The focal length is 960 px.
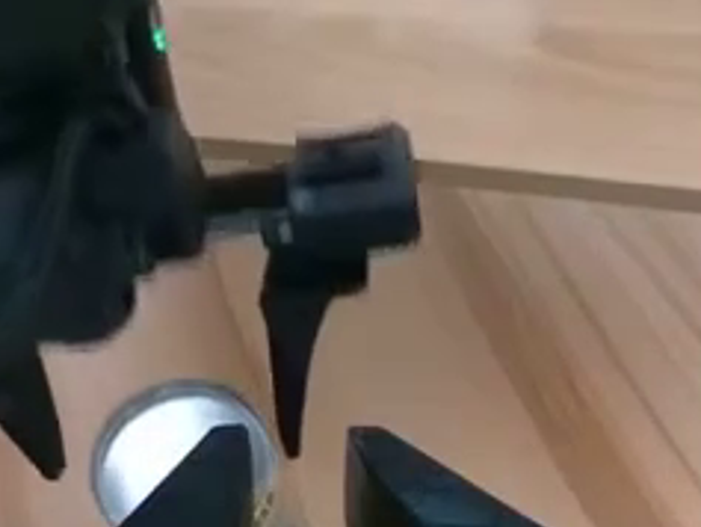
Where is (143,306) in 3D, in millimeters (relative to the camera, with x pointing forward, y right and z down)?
(509, -113, 23)

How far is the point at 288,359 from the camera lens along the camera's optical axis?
280 millimetres

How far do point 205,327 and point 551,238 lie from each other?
18.5 cm

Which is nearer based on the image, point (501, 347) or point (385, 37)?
point (385, 37)

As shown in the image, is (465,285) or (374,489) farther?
(465,285)

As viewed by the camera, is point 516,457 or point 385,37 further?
point 516,457

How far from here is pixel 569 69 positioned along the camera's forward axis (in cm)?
37.7

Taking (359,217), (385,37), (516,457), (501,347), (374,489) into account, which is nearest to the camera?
(374,489)

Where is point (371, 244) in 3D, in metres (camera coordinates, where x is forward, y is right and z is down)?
(0.249, 0.004, -0.005)

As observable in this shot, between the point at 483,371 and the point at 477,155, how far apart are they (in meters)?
0.144

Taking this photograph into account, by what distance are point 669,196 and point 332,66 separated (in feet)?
0.454

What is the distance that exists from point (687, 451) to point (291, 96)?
8.99 inches

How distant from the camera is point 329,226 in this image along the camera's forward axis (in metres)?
0.247

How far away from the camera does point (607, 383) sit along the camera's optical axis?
0.456 metres

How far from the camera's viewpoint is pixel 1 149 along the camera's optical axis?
210 mm

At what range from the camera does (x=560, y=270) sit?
0.500 meters

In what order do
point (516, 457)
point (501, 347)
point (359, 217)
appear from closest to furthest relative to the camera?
point (359, 217), point (516, 457), point (501, 347)

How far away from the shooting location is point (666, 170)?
0.341 metres

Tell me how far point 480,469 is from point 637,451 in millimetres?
67

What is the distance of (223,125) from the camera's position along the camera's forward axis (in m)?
0.376

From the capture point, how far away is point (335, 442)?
0.447 m

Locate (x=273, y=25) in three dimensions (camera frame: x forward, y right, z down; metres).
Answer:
(0.414, -0.034, -0.102)

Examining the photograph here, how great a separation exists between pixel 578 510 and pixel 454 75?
18.9cm
